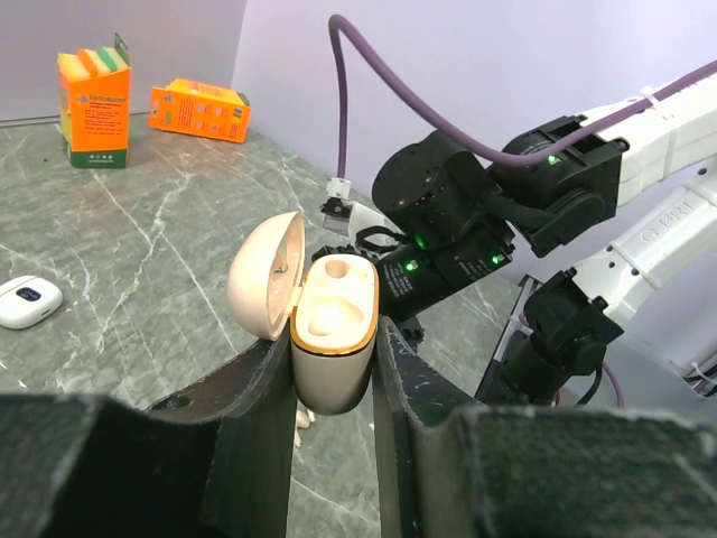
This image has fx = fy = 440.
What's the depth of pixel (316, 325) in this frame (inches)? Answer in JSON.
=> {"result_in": 4.6}
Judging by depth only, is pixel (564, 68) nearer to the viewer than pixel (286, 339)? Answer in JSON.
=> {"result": false}
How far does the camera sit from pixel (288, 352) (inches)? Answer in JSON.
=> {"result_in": 4.6}
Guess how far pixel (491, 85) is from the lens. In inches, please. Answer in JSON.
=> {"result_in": 27.0}
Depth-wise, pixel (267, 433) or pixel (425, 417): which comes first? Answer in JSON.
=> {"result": "pixel (425, 417)"}
